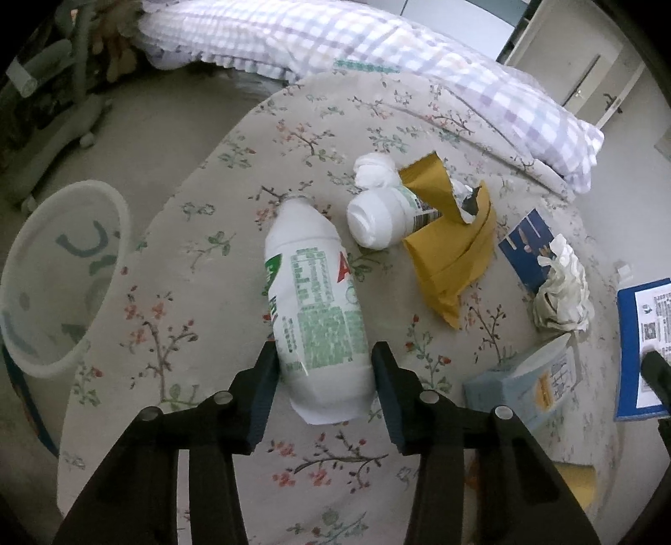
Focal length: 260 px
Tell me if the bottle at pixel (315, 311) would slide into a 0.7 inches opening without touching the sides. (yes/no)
No
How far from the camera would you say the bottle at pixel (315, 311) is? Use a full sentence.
The depth of the bottle at pixel (315, 311) is 4.2 inches.
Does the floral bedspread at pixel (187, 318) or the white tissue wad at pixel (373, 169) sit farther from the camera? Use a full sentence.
In terms of distance to the camera, between the floral bedspread at pixel (187, 318) and the white tissue wad at pixel (373, 169) the larger belongs to the white tissue wad.
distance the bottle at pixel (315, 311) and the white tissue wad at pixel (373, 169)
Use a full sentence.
The vector from the bottle at pixel (315, 311) to the white tissue wad at pixel (373, 169) has a length of 4.6 inches.
